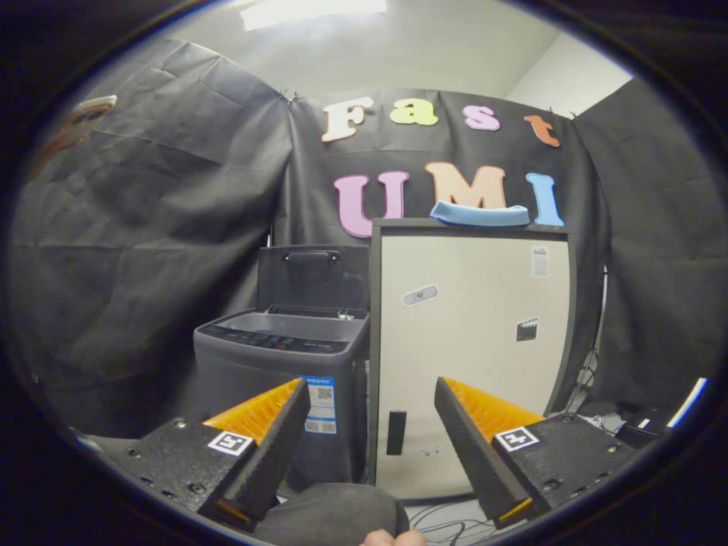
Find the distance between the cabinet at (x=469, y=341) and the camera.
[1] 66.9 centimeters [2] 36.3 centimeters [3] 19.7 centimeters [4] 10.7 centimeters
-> [2] 36.3 centimeters
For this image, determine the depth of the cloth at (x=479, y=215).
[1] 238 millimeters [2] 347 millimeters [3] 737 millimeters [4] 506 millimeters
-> [2] 347 millimeters
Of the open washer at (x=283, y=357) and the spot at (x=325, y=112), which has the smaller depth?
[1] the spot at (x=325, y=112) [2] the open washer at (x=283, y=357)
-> [2] the open washer at (x=283, y=357)
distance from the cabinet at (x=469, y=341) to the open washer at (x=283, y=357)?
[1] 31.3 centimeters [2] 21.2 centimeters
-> [1] 31.3 centimeters
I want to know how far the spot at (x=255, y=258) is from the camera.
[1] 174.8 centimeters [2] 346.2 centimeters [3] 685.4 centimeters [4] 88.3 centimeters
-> [4] 88.3 centimeters
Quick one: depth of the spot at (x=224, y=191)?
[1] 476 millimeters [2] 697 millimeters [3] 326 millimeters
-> [2] 697 millimeters
